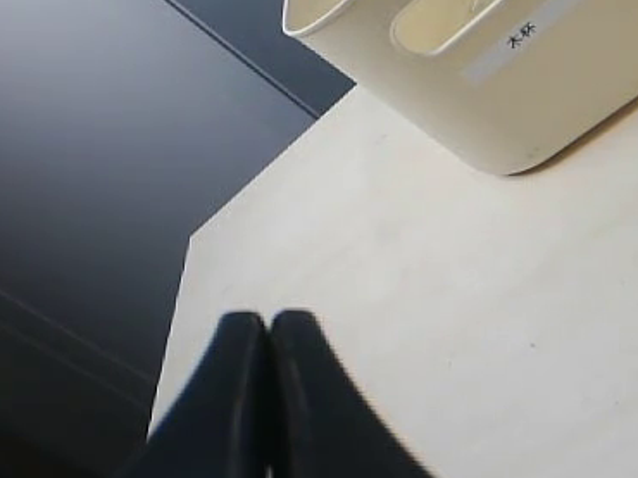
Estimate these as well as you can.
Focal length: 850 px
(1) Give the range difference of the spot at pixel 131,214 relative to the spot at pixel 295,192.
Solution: 26.0 in.
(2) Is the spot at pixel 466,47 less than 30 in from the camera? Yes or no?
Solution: Yes.
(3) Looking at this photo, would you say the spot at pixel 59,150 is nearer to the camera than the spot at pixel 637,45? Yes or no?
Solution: No.
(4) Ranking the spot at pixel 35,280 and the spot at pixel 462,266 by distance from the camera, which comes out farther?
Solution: The spot at pixel 35,280.
